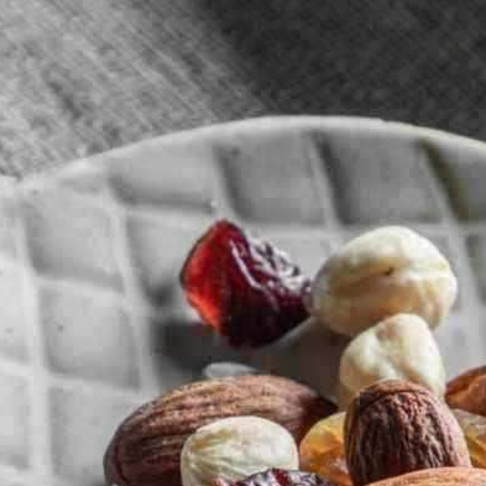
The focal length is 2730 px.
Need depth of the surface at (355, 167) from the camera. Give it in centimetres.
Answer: Estimated at 29.3cm.
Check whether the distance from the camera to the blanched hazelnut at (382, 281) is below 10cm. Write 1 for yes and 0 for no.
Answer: 0
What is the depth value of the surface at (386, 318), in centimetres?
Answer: Somewhere near 27.4cm.
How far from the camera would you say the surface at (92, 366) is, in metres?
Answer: About 0.277m from the camera.
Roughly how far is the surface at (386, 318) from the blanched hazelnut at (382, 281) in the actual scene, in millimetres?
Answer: Somewhere around 4mm.
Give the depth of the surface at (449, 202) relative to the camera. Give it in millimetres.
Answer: It's roughly 292mm from the lens.
